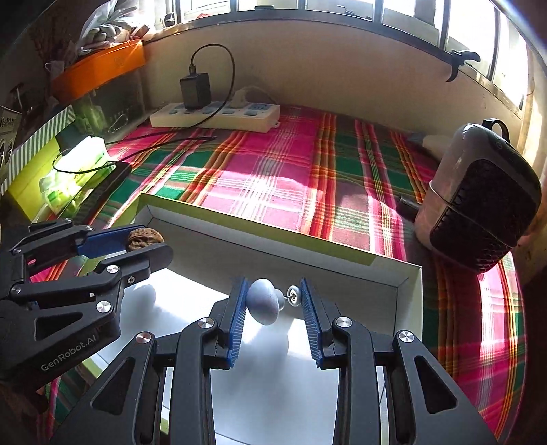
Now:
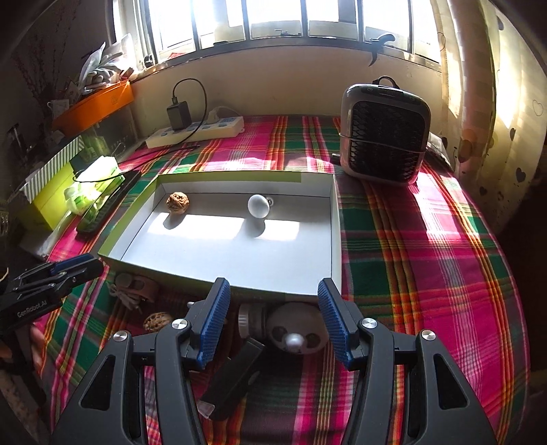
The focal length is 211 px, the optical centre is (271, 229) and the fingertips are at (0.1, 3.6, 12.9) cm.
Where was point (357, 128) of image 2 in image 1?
[464, 195]
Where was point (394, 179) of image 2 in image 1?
[469, 265]
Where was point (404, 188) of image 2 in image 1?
[473, 274]
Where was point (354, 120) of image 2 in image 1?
[465, 182]
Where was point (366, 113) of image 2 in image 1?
[482, 176]
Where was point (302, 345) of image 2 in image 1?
out of view
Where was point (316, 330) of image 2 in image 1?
out of view
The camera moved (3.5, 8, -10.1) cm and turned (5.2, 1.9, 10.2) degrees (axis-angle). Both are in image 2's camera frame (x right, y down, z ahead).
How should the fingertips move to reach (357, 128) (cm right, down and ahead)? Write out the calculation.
Same point in image 1: (464, 195)
Lens distortion: too large to triangulate
Depth ≈ 21.9 cm
Right of the camera ≈ 10.4 cm
Down from the camera ≈ -12.2 cm
From the fingertips = (right, down, depth) - fingertips = (10.4, -12.2, 21.9) - (0.1, 3.6, 12.9) = (10.3, -15.8, 9.0) cm
Between the fingers? no
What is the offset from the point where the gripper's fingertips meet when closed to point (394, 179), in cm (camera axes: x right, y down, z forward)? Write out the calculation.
Same point in image 1: (469, 265)
Lens distortion: too large to triangulate
Depth ≈ 24.1 cm
Right of the camera ≈ 16.4 cm
Down from the camera ≈ -6.7 cm
From the fingertips = (right, down, depth) - fingertips = (16.4, -6.7, 24.1) - (0.1, 3.6, 12.9) = (16.3, -10.3, 11.2) cm
Between the fingers? no
